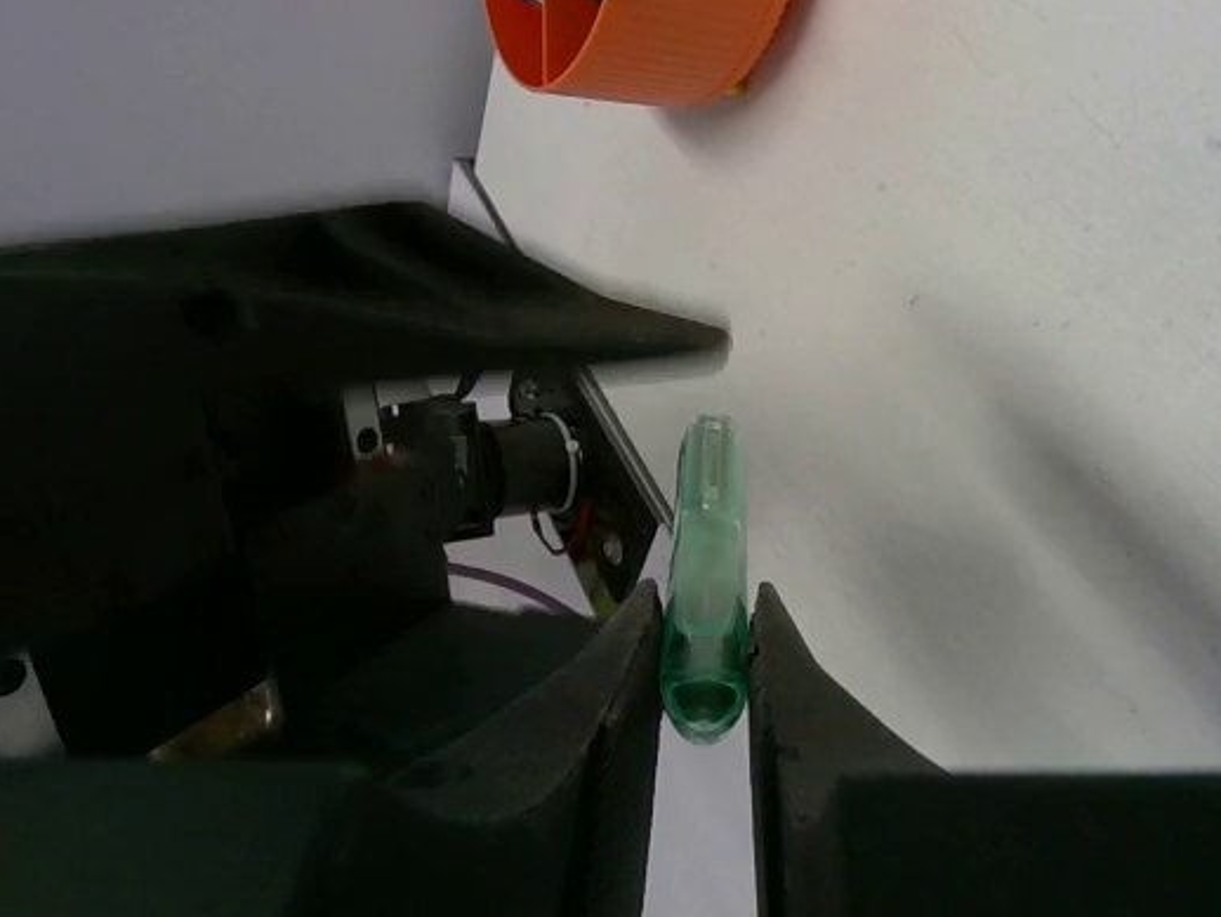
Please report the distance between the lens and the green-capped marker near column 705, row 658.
around 12.3 cm
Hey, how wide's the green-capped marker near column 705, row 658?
around 1.1 cm
